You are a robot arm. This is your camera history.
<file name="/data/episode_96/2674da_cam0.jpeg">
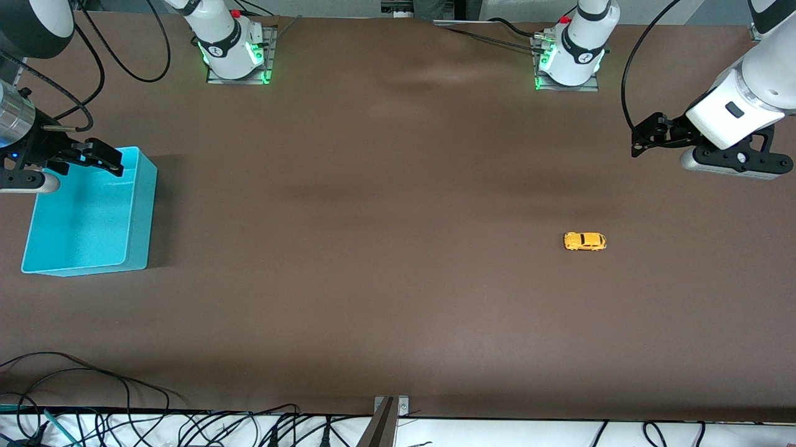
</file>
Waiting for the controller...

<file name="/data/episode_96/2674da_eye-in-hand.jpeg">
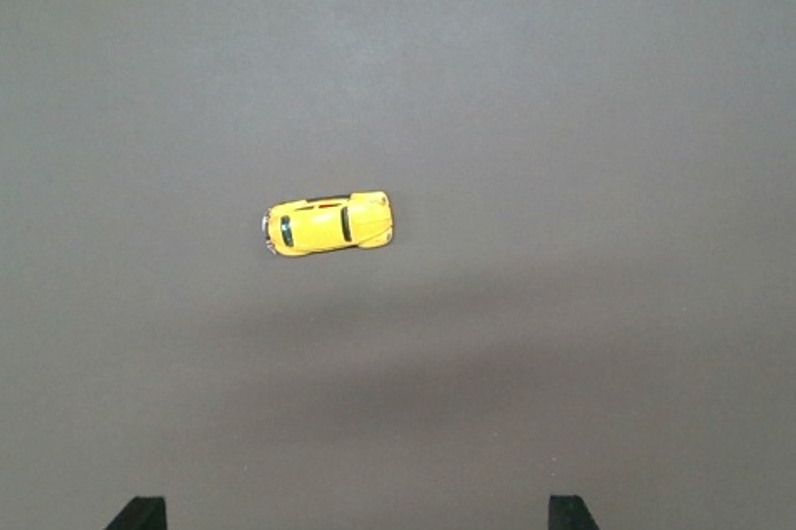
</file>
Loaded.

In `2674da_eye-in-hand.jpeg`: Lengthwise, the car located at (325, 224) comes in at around 0.11 m.
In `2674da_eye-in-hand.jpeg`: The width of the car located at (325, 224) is 0.04 m.
